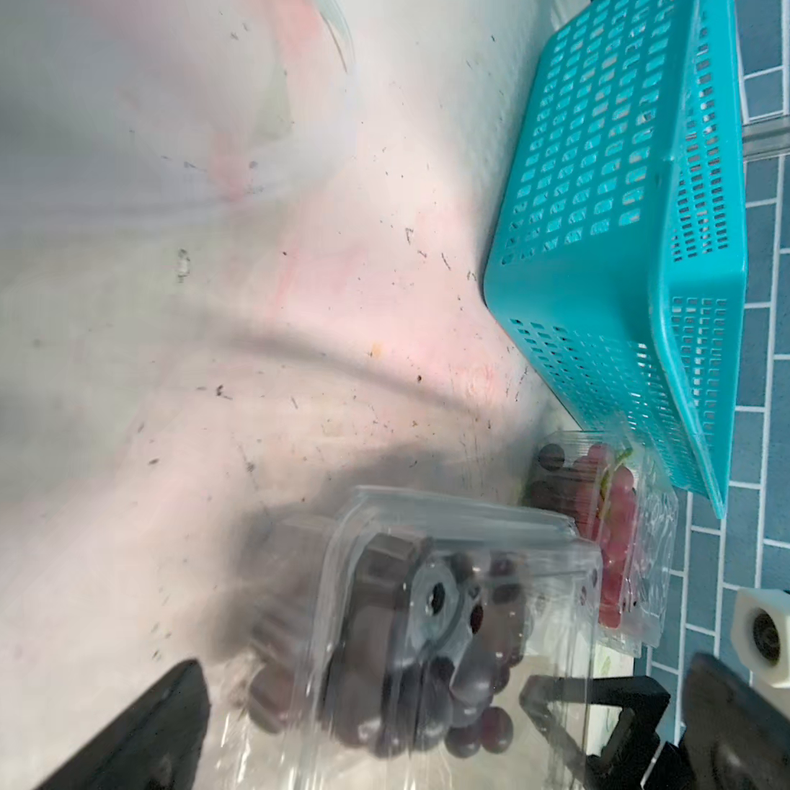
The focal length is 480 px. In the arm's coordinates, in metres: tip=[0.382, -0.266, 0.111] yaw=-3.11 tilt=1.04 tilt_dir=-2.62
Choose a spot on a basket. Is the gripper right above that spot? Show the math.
Basket: at (616, 254)
Where the gripper would land: (193, 556)
Offset right in the picture ≈ 0.138 m
Offset up in the picture ≈ 0.096 m
Picture right, in the arm's axes = (cos(yaw), sin(yaw)) = (cos(-3.11), sin(-3.11)) = (-1.000, -0.032)
Picture up, in the arm's axes = (-sin(yaw), cos(yaw)) = (0.032, -1.000)
Move = offset right × picture right + offset up × picture up = 0.138 × (-1.000, -0.032) + 0.096 × (0.032, -1.000) = (-0.135, -0.100) m
Goal = tip + move = (0.382, -0.266) + (-0.135, -0.100) = (0.247, -0.366) m
Length of the move = √((-0.135)² + (-0.100)²) = 0.168 m
Lined up (within 0.02 m)? 0.168 ≥ 0.02, so no
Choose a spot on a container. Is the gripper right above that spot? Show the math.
Container: at (419, 599)
Where the gripper would land: (193, 556)
Offset right in the picture ≈ 0.043 m
Offset up in the picture ≈ -0.015 m
Picture right, in the arm's axes = (cos(yaw), sin(yaw)) = (cos(-3.11), sin(-3.11)) = (-1.000, -0.032)
Picture up, in the arm's axes = (-sin(yaw), cos(yaw)) = (0.032, -1.000)
Move = offset right × picture right + offset up × picture up = 0.043 × (-1.000, -0.032) + (-0.015) × (0.032, -1.000) = (-0.043, 0.014) m
Goal = tip + move = (0.382, -0.266) + (-0.043, 0.014) = (0.339, -0.252) m
Length of the move = √((-0.043)² + 0.014²) = 0.045 m
Lined up (within 0.02 m)? 0.045 ≥ 0.02, so no
